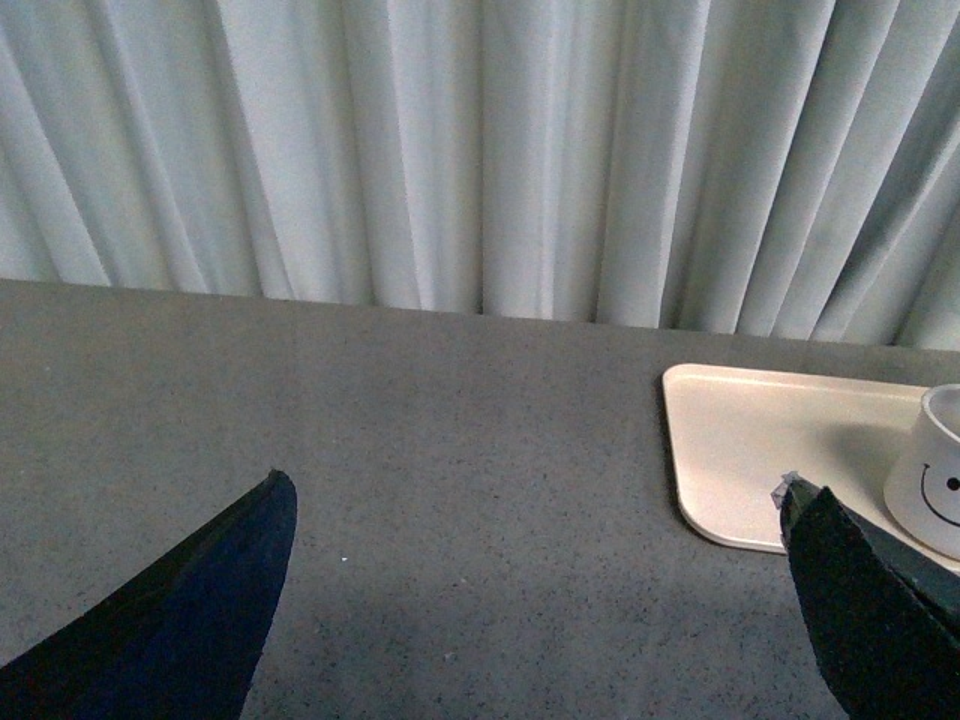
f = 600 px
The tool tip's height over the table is 234 millimeters.
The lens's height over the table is 305 millimeters.
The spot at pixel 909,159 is 195 millimeters above the table.
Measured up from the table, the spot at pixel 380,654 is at 0 millimeters.
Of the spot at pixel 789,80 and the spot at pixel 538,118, the spot at pixel 789,80 is higher.
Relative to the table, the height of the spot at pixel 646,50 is 280 millimeters.
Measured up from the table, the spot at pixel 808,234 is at 125 millimeters.
